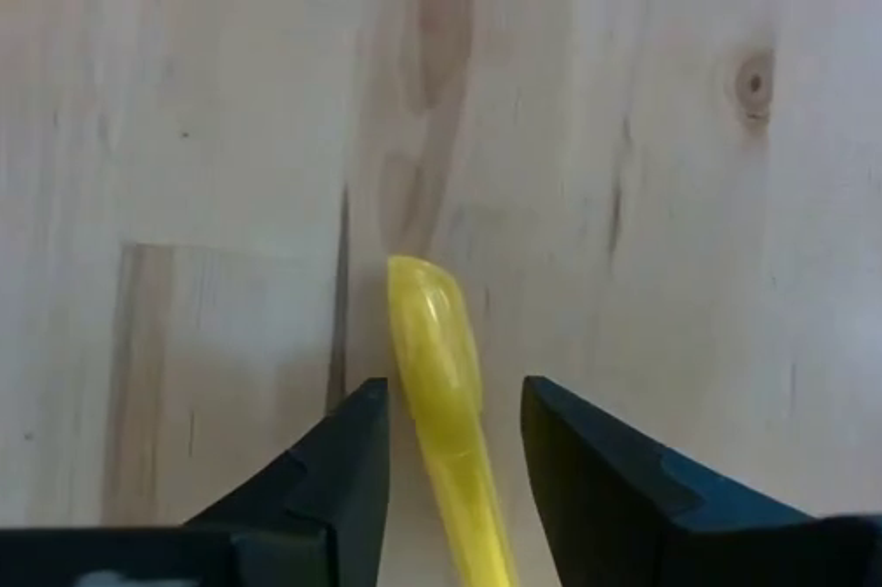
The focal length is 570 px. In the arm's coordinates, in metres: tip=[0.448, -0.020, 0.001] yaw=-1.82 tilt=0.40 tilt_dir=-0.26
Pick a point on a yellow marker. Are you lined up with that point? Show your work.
Yellow marker: pixel (442, 393)
Going straight down, the gripper lands at: (466, 404)
Error right in the picture ~ -0.005 m
Error up in the picture ~ 0.002 m
Picture right, in the arm's axes = (cos(yaw), sin(yaw)) = (cos(-1.82), sin(-1.82)) = (-0.247, -0.969)
Picture up, in the arm's axes = (-sin(yaw), cos(yaw)) = (0.969, -0.247)
Move = error right * picture right + error up * picture up = -0.005 * (-0.247, -0.969) + 0.002 * (0.969, -0.247) = (0.003, 0.004) m
Goal = tip + move = (0.448, -0.020) + (0.003, 0.004) = (0.451, -0.016) m
Distance to move = sqrt(0.003**2 + 0.004**2) = 0.005 m
Lined up (within 0.02 m)? 0.005 < 0.02, so yes
